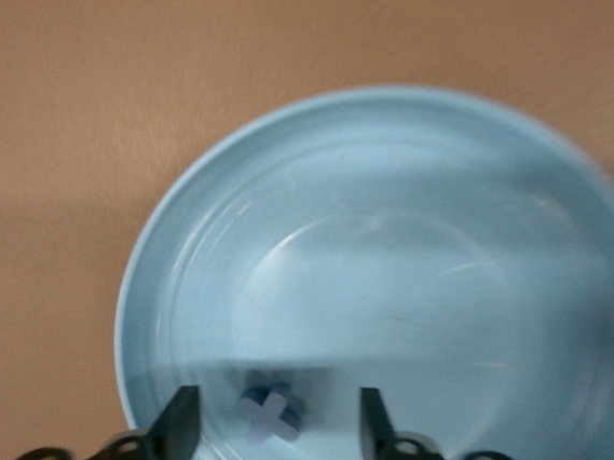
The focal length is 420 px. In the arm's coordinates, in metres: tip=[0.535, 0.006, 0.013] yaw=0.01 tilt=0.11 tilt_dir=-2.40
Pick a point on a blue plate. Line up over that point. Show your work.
Blue plate: pixel (414, 243)
Where the gripper would land: (282, 408)
Offset right in the picture: about 0.054 m
Offset up in the picture: about 0.068 m
Picture right, in the arm's axes = (cos(yaw), sin(yaw)) = (cos(0.01), sin(0.01)) = (1.000, 0.010)
Picture up, in the arm's axes = (-sin(yaw), cos(yaw)) = (-0.010, 1.000)
Move = offset right * picture right + offset up * picture up = 0.054 * (1.000, 0.010) + 0.068 * (-0.010, 1.000) = (0.053, 0.069) m
New position = tip + move = (0.535, 0.006) + (0.053, 0.069) = (0.588, 0.075) m
Distance to move = sqrt(0.053^2 + 0.069^2) = 0.087 m
Lined up before moving (within 0.02 m)? 0.087 >= 0.02, so no
